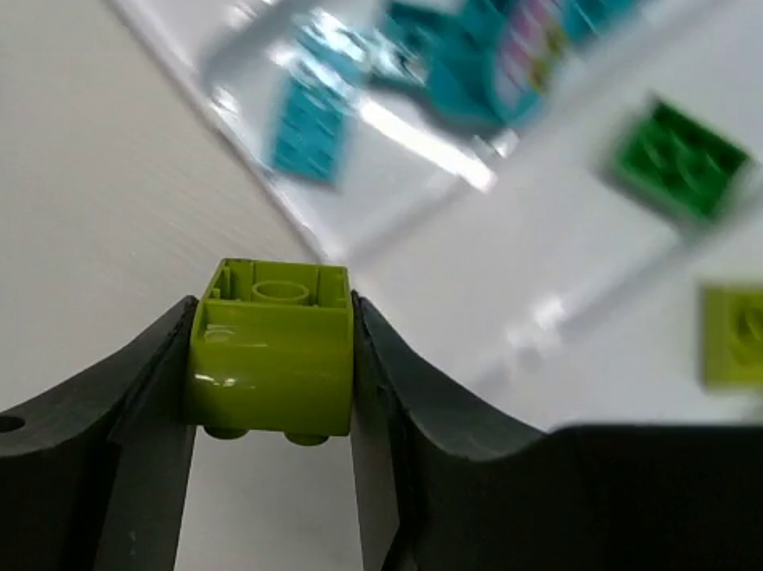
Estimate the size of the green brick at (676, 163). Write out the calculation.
True span: about 4.6 cm
Edges: (630, 135), (730, 196)
Apparent span = sqrt((730 - 630)^2 + (196 - 135)^2) = 117 px
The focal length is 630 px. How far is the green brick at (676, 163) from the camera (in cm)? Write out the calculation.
Distance = focal length * true span / apparent span = 630 * 4.6 / 117 = 24.8 cm
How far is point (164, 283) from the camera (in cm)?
30.0
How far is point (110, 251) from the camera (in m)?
0.302
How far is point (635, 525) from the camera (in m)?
0.030
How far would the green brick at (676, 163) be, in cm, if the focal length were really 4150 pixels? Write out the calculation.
Distance = focal length * true span / apparent span = 4150 * 4.6 / 117 = 163.2 cm
